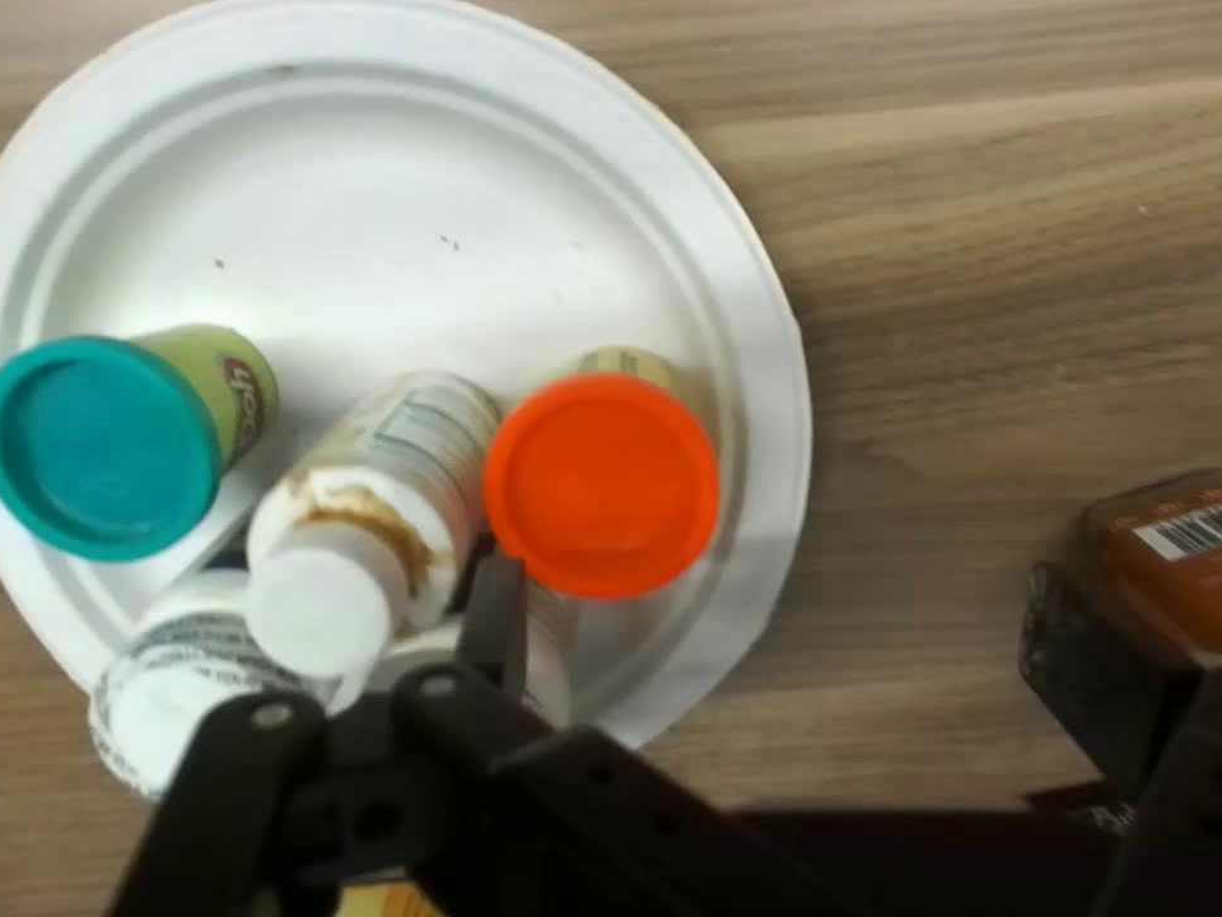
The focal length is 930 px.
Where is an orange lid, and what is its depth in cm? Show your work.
Location: (601, 466)
Endpoints: (485, 485), (718, 485)
Size in the image = 718 - 485 = 233 px
Physical size: about 4.9 cm
Depth = focal length * physical size / size in the image = 930 * 4.9 / 233 = 19.6 cm
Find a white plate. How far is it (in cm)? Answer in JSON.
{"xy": [346, 176], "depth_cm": 22.7}
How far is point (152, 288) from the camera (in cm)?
24.0
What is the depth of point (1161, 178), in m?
0.225
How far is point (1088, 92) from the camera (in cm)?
21.9
